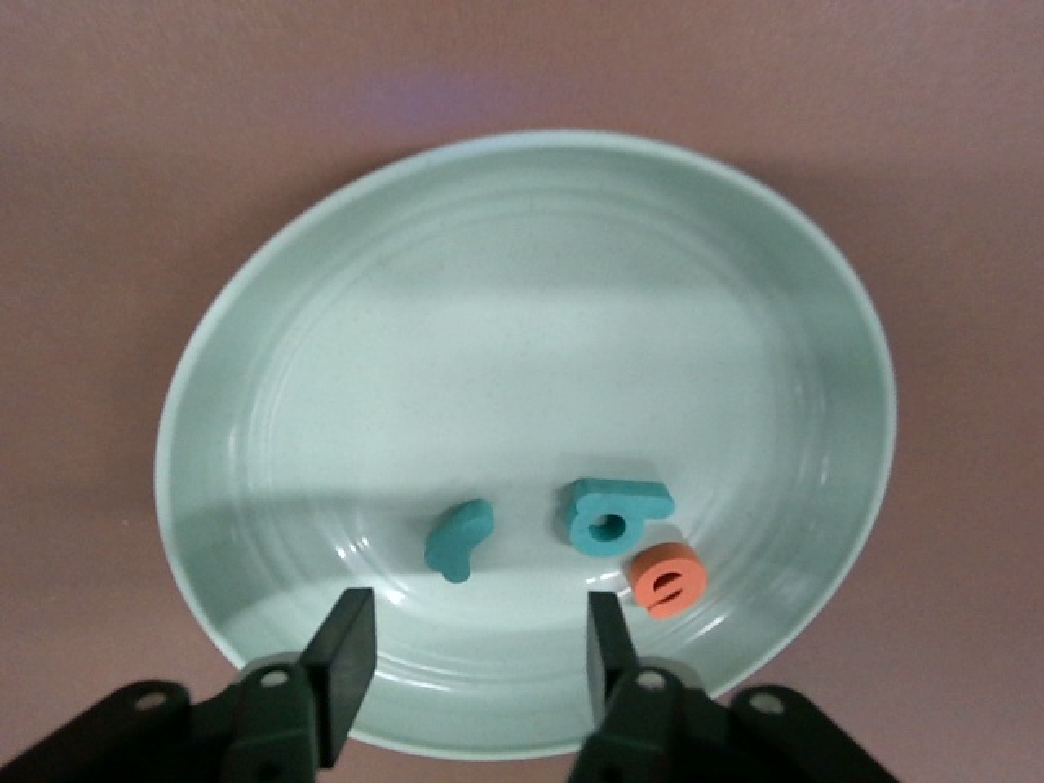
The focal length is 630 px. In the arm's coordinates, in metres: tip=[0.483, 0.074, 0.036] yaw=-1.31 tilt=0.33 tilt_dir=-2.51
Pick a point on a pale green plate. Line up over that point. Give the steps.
Pale green plate: pixel (506, 318)
Spot straight below the gripper: (476, 547)
Error right in the image ≈ 0.010 m
Error up in the image ≈ 0.070 m
Image right, in the arm's axes = (cos(yaw), sin(yaw)) = (cos(-1.31), sin(-1.31)) = (0.258, -0.966)
Image up, in the arm's axes = (-sin(yaw), cos(yaw)) = (0.966, 0.258)
Move = error right × image right + error up × image up = 0.010 × (0.258, -0.966) + 0.070 × (0.966, 0.258) = (0.070, 0.008) m
New position = tip + move = (0.483, 0.074) + (0.070, 0.008) = (0.553, 0.082) m
Length of the move = √(0.070² + 0.008²) = 0.070 m
Lined up to begin with (within 0.02 m)? 0.070 ≥ 0.02, so no
